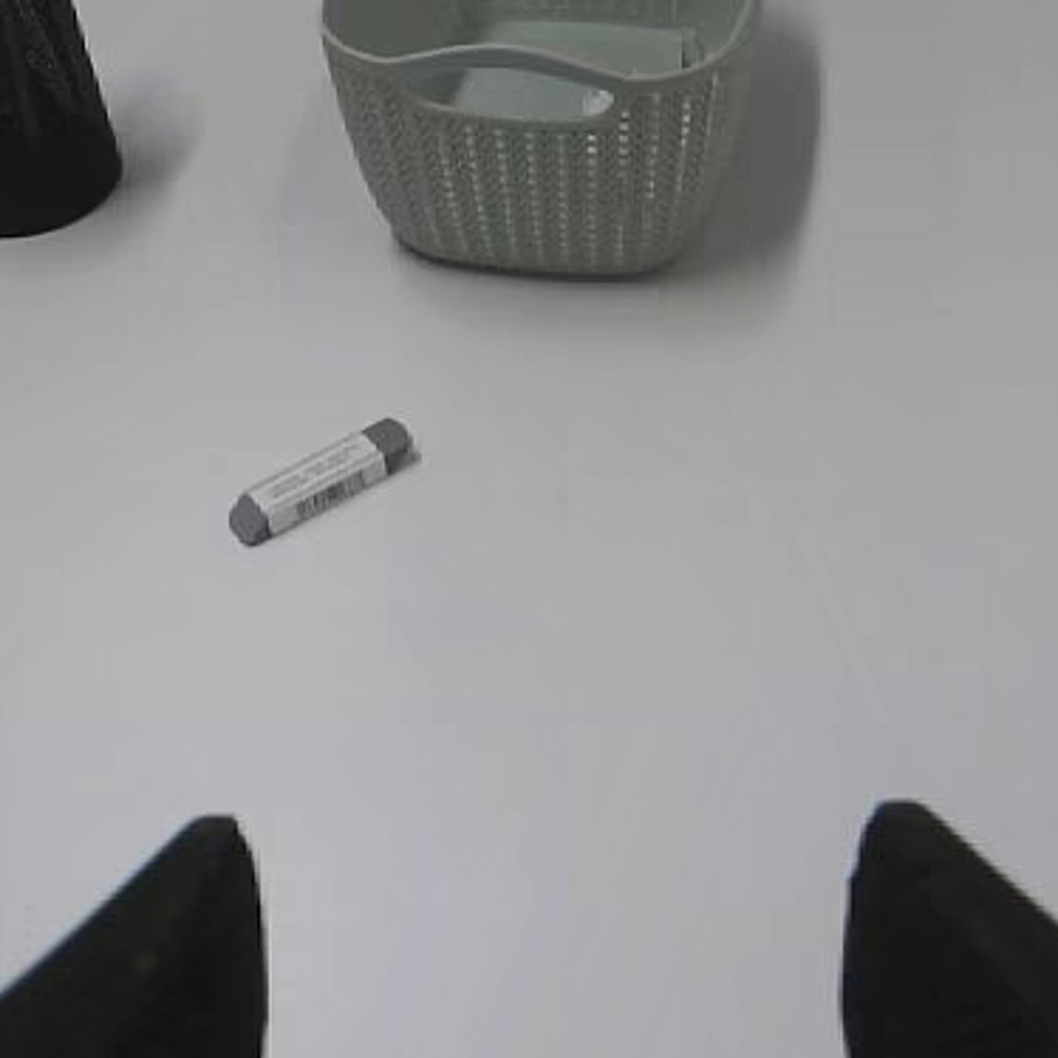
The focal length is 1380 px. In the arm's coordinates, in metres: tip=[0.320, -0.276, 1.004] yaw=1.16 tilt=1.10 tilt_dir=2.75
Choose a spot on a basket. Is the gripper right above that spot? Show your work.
Basket: at (544, 159)
Going straight down, the gripper lands: below the picture
Error right in the picture ≈ -0.006 m
Error up in the picture ≈ 0.361 m
Picture right, in the arm's axes = (cos(yaw), sin(yaw)) = (cos(1.16), sin(1.16)) = (0.399, 0.917)
Picture up, in the arm's axes = (-sin(yaw), cos(yaw)) = (-0.917, 0.399)
Move = error right · picture right + error up · picture up = -0.006 · (0.399, 0.917) + 0.361 · (-0.917, 0.399) = (-0.333, 0.139) m
Target = tip + move = (0.320, -0.276) + (-0.333, 0.139) = (-0.013, -0.137) m
Length of the move = √((-0.333)² + 0.139²) = 0.361 m
Lined up (within 0.02 m)? 0.361 ≥ 0.02, so no
